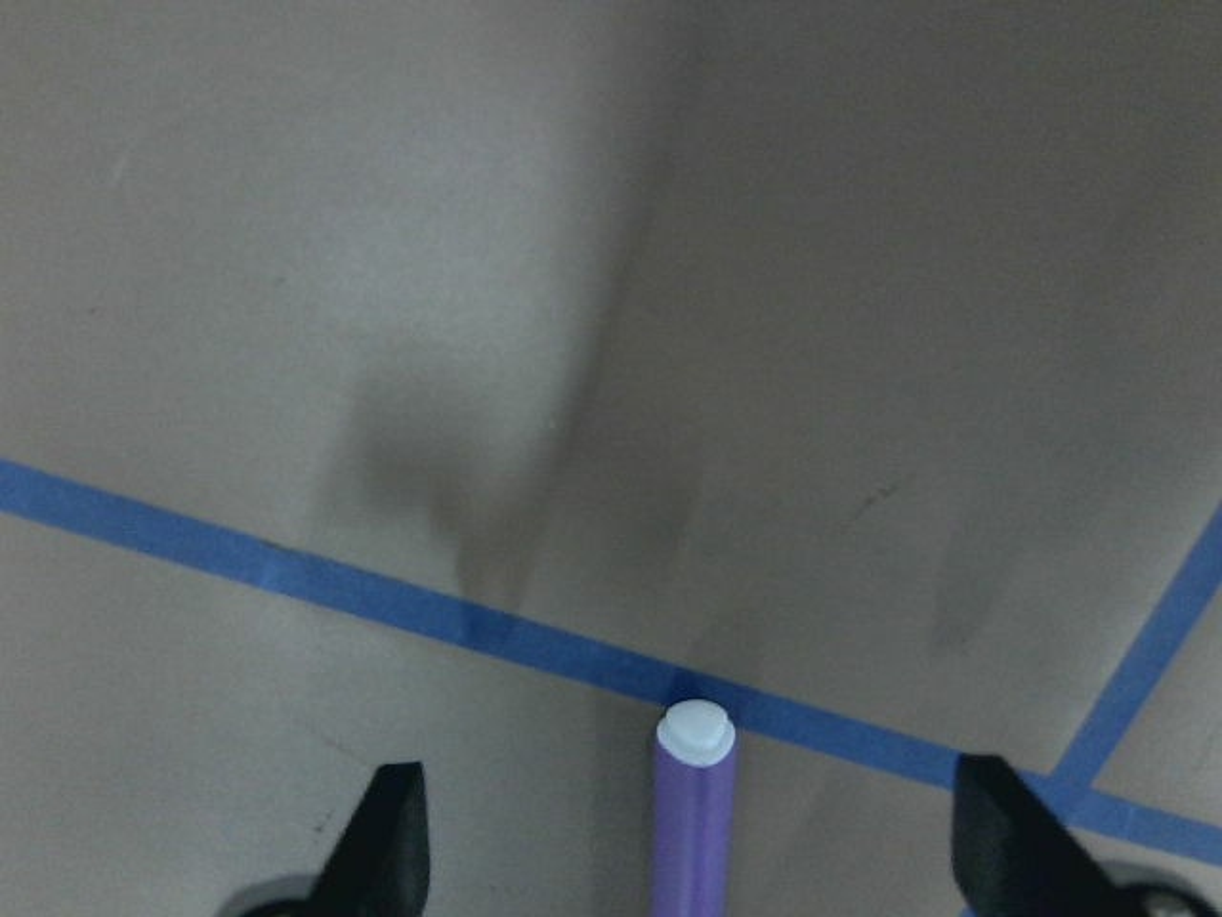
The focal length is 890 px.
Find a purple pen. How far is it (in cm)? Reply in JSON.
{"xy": [694, 749], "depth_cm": 16.9}
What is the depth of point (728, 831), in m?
0.183
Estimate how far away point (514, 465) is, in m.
0.159
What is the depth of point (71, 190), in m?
0.138
